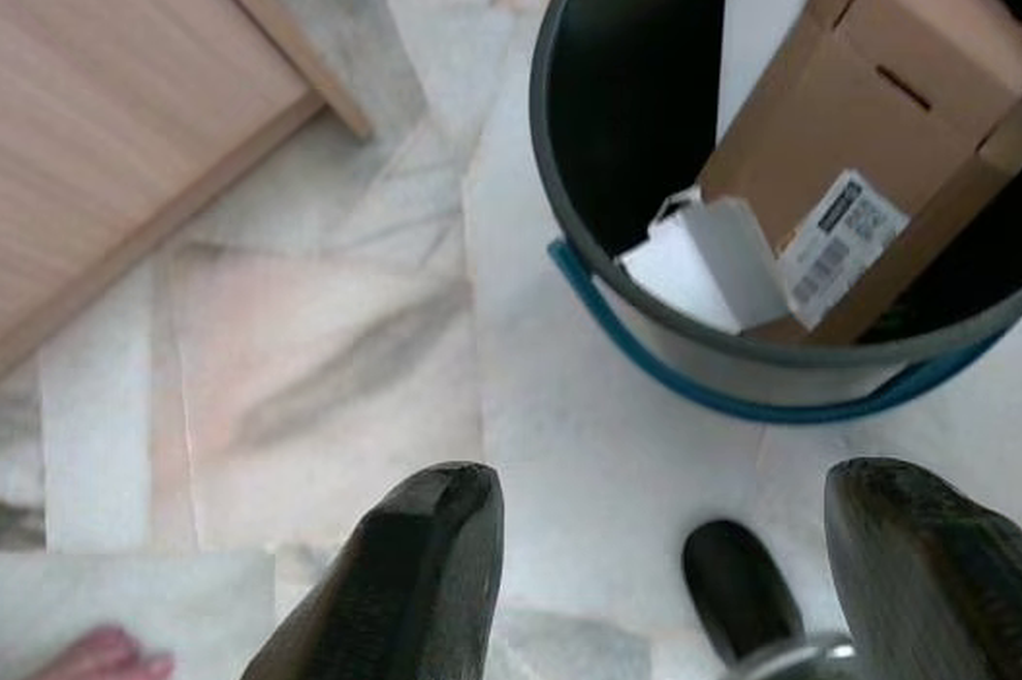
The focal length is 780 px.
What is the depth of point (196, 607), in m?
0.690
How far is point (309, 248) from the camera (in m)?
0.735
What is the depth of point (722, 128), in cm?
51.8
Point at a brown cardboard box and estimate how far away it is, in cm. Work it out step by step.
Location: (887, 121)
Endpoints: (766, 71), (954, 236)
Size in the image = √((954 − 766)² + (236 − 71)²) = 250 px
Physical size ≈ 15.3 cm
Distance = focal length × physical size / size in the image = 780 × 15.3 / 250 = 47.7 cm
